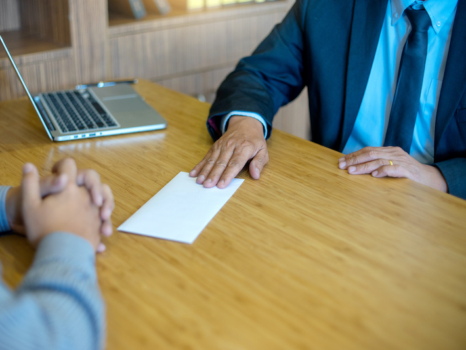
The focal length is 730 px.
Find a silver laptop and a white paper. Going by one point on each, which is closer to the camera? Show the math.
Silver laptop: pixel (90, 109), depth: about 151.3 cm
White paper: pixel (179, 209), depth: about 118.8 cm
Compare the depths: 118.8 < 151.3
Closer to the camera: white paper
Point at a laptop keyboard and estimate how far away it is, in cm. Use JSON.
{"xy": [77, 111], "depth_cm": 149.4}
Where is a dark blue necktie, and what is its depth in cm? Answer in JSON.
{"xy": [409, 82], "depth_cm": 145.2}
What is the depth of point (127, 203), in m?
1.209
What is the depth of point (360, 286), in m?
1.046
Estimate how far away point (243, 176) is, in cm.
129.4
